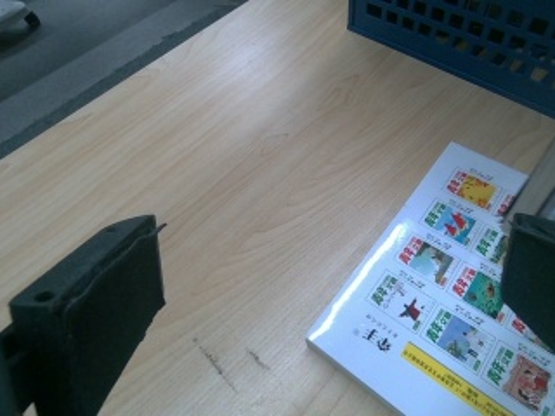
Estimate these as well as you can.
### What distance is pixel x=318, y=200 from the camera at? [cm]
about 28.8 centimeters

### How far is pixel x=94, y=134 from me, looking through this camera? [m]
about 0.356 meters

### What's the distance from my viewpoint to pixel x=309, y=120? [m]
about 0.334 meters

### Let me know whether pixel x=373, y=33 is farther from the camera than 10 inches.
yes

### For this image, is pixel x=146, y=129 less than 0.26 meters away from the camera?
no

